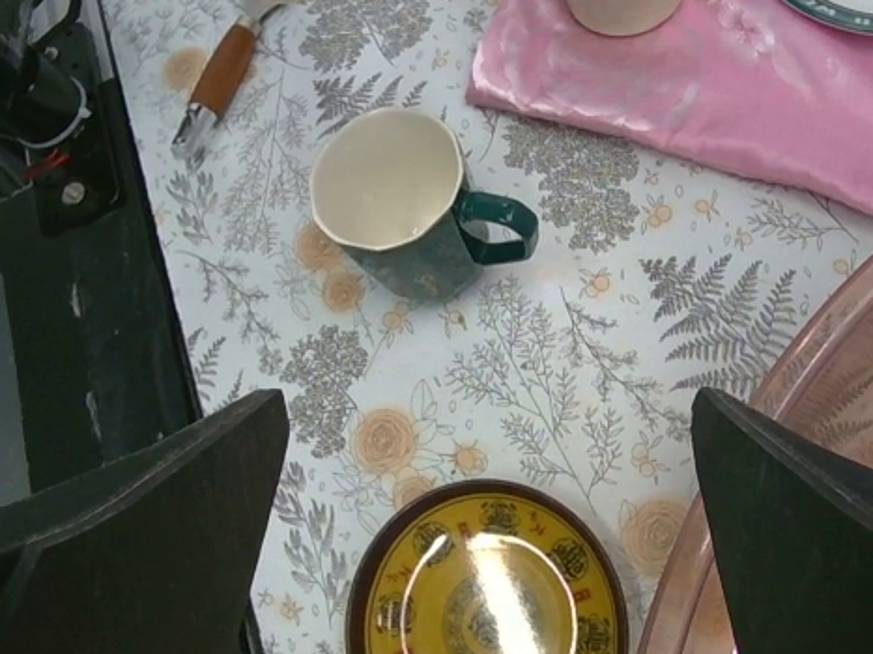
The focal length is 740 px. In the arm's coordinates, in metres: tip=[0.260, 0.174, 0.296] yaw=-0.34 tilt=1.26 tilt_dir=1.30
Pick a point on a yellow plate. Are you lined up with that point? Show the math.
Yellow plate: pixel (486, 611)
Where the gripper would land, going straight down: (585, 527)
Gap right in the picture ≈ -0.056 m
Gap up in the picture ≈ -0.041 m
Picture right, in the arm's axes = (cos(yaw), sin(yaw)) = (cos(-0.34), sin(-0.34)) = (0.943, -0.333)
Picture up, in the arm's axes = (-sin(yaw), cos(yaw)) = (0.333, 0.943)
Move = gap right * picture right + gap up * picture up = -0.056 * (0.943, -0.333) + (-0.041) * (0.333, 0.943) = (-0.066, -0.020) m
Goal = tip + move = (0.260, 0.174) + (-0.066, -0.020) = (0.194, 0.154) m
Distance to move = sqrt((-0.066)^2 + (-0.020)^2) = 0.069 m
Lined up (within 0.02 m)? 0.069 >= 0.02, so no
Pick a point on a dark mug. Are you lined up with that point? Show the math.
Dark mug: pixel (391, 197)
Where the gripper would land, going straight down: (585, 527)
Gap right in the picture ≈ -0.087 m
Gap up in the picture ≈ 0.160 m
Picture right, in the arm's axes = (cos(yaw), sin(yaw)) = (cos(-0.34), sin(-0.34)) = (0.943, -0.333)
Picture up, in the arm's axes = (-sin(yaw), cos(yaw)) = (0.333, 0.943)
Move = gap right * picture right + gap up * picture up = -0.087 * (0.943, -0.333) + 0.160 * (0.333, 0.943) = (-0.029, 0.180) m
Goal = tip + move = (0.260, 0.174) + (-0.029, 0.180) = (0.231, 0.354) m
Distance to move = sqrt((-0.029)^2 + 0.180^2) = 0.182 m
Lined up (within 0.02 m)? 0.182 >= 0.02, so no
